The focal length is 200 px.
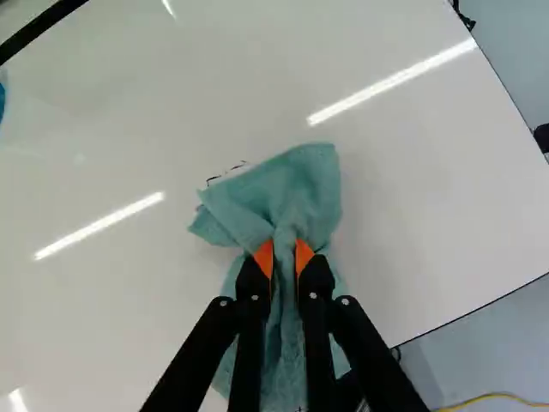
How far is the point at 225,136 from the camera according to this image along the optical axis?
0.25m

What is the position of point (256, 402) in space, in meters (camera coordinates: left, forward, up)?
(0.010, 0.078, -0.073)

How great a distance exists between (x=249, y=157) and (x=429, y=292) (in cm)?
25.4

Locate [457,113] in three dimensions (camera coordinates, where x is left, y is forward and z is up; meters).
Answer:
(-0.197, 0.224, 0.112)

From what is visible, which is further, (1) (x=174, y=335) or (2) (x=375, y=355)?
(1) (x=174, y=335)

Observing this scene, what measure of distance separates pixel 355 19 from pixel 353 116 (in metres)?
0.12

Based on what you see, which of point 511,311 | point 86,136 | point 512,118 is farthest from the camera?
point 511,311

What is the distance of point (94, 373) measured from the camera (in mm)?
252

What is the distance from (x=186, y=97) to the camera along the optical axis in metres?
0.26

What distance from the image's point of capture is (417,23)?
0.23 metres

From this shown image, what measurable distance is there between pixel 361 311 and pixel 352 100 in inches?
8.86

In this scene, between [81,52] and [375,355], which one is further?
[81,52]

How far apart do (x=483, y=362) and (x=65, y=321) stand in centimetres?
146.0

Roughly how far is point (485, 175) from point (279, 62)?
269 mm

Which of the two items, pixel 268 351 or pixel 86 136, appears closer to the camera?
pixel 268 351

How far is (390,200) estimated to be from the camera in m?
0.23

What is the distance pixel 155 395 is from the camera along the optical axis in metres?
0.08

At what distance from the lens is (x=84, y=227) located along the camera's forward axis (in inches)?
10.38

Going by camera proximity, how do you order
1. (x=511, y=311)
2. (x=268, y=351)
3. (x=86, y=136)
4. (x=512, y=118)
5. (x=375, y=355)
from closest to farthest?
1. (x=375, y=355)
2. (x=268, y=351)
3. (x=512, y=118)
4. (x=86, y=136)
5. (x=511, y=311)

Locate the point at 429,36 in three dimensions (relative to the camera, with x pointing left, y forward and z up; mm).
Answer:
(-172, 230, 206)

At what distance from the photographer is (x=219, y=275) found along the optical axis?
24.3 centimetres

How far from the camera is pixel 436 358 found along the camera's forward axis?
91.0 cm

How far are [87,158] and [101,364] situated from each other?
268 mm
